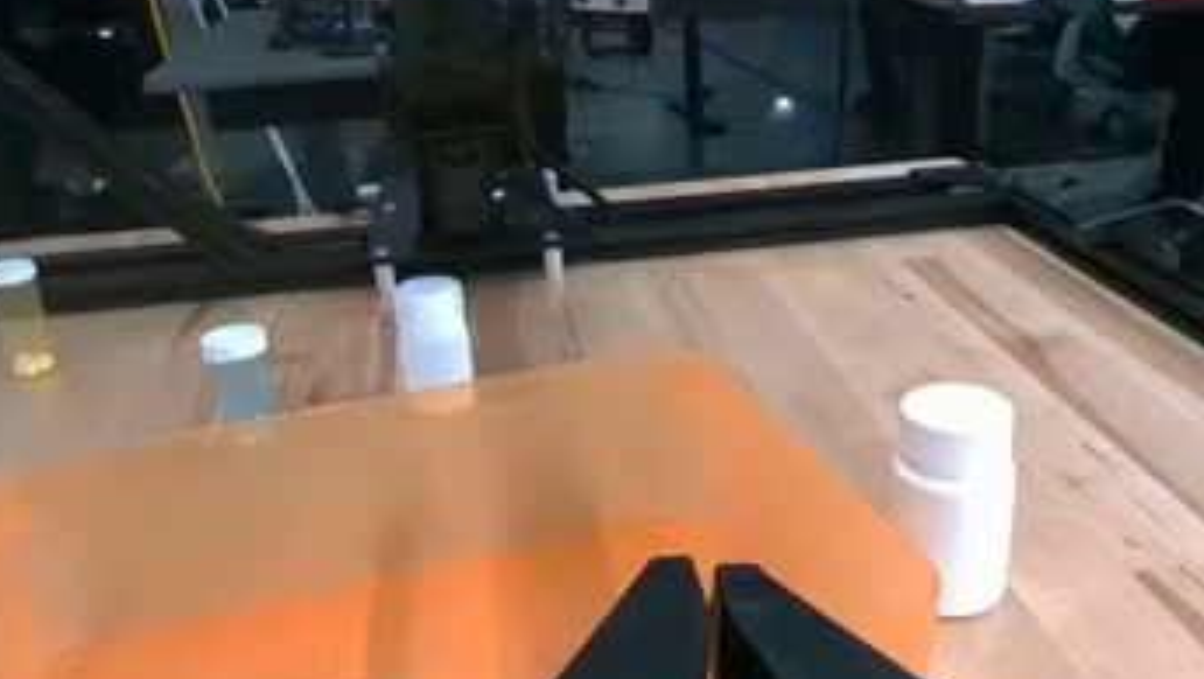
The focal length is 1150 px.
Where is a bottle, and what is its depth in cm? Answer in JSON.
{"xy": [953, 498], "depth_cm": 35.9}
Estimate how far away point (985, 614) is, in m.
0.38
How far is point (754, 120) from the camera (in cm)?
340.6
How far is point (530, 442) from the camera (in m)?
0.42
